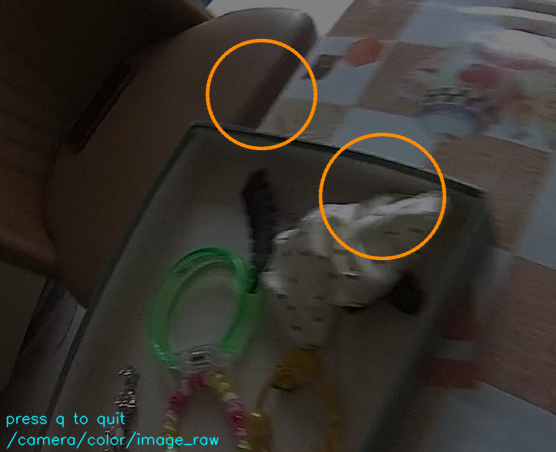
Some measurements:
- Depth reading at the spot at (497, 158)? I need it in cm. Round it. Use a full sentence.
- The spot at (497, 158) lies at roughly 25 centimetres from the camera.
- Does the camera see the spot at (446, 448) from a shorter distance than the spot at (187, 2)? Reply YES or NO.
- YES
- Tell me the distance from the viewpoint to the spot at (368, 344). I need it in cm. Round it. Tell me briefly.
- The spot at (368, 344) is at a depth of 23 centimetres.
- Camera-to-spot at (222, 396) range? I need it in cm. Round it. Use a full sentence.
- Measured from the camera, the spot at (222, 396) is 25 centimetres away.
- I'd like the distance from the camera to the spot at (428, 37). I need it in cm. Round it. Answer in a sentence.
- The distance from the camera to the spot at (428, 37) comes out to 32 centimetres.
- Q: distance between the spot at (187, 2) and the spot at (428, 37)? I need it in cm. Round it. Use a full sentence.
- From the spot at (187, 2) to the spot at (428, 37) it is 56 centimetres.
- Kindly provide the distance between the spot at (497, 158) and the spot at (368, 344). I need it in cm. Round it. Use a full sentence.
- The segment joining the spot at (497, 158) and the spot at (368, 344) has a length of 12 centimetres.
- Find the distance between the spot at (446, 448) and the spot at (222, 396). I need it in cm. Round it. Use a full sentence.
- The estimated distance from the spot at (222, 396) to the spot at (446, 448) is 12 centimetres.
